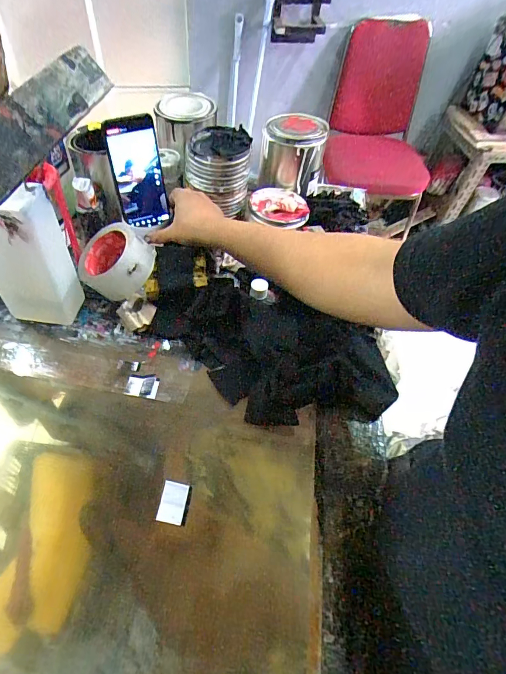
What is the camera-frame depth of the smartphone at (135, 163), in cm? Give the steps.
Edge pixels: (126, 116), (149, 227)
Real span across the line of sight ≈ 17.5 cm
Span in pixels = √((149 − 126)² + (227 − 116)²) = 113 px
Focal length ≈ 380 px
Distance from the camera = focal length × real span / span in pixels = 380 × 17.5 / 113 = 58.8 cm
